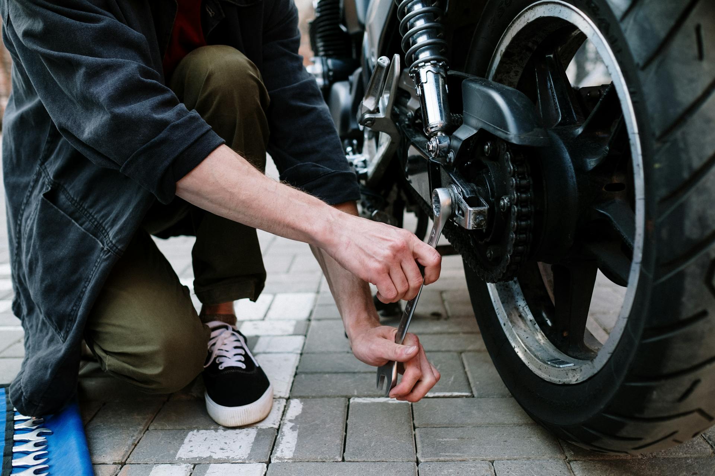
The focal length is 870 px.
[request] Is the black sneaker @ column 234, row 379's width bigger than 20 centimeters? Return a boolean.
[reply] false
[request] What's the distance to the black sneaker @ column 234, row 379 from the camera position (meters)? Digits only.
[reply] 1.236
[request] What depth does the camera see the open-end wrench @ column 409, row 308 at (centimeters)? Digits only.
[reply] 107.7
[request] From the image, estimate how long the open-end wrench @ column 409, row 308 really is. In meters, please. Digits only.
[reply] 0.270
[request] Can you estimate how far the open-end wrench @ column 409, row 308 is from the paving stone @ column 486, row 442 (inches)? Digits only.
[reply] 8.2
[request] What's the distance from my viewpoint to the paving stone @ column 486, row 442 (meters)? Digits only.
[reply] 1.119
